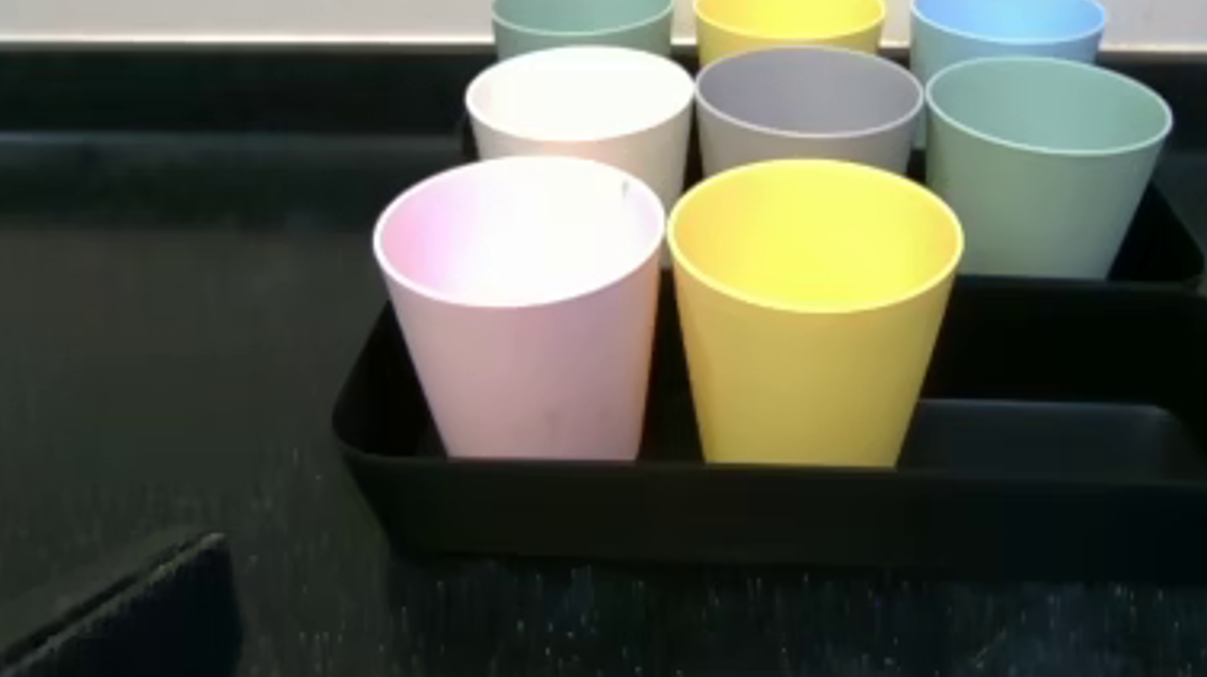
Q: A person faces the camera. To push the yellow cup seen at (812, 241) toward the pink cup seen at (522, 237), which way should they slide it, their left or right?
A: right
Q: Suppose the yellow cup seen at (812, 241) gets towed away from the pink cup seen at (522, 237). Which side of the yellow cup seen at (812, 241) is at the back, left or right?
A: left
